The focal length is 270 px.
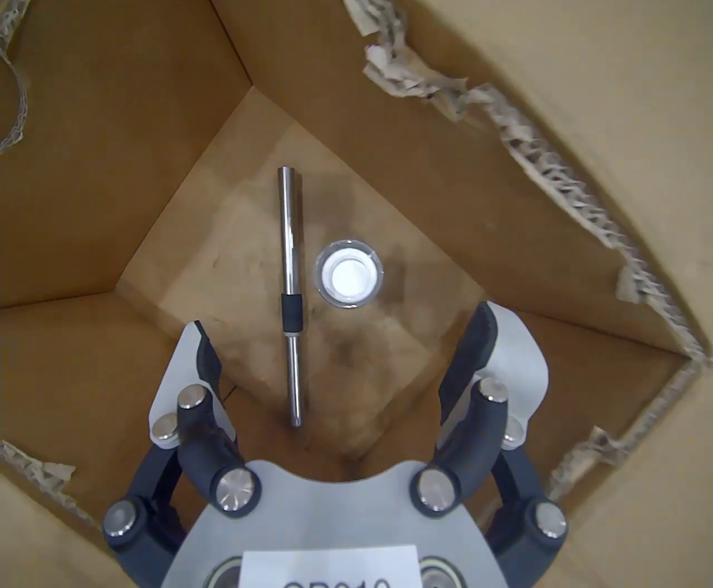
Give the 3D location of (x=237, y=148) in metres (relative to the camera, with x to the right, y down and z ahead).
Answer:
(-0.094, -0.117, 0.224)

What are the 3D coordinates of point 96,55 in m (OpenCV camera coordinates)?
(-0.119, -0.110, 0.113)

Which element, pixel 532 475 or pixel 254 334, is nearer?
pixel 532 475

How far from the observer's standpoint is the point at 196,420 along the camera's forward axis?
2.97 inches

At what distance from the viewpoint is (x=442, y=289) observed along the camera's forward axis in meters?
0.243

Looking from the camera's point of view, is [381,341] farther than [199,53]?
Yes

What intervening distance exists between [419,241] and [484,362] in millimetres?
166

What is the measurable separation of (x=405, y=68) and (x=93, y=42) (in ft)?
0.471

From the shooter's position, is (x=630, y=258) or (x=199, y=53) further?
(x=199, y=53)

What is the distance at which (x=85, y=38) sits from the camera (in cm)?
10.4

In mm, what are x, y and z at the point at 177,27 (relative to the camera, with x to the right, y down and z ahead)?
(-93, -143, 135)

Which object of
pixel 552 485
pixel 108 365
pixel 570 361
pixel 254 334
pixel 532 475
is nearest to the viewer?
pixel 532 475

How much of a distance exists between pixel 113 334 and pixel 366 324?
208 mm

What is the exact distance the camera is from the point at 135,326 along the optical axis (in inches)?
9.05

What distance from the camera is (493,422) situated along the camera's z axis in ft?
0.227

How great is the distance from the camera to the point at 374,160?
0.583 ft

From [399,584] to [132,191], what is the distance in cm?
25.9

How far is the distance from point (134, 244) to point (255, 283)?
110 mm

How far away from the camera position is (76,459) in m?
0.128

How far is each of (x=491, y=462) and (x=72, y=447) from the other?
0.198 meters

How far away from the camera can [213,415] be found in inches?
3.13

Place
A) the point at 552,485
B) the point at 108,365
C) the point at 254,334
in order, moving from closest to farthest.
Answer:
1. the point at 552,485
2. the point at 108,365
3. the point at 254,334

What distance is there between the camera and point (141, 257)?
0.769 ft
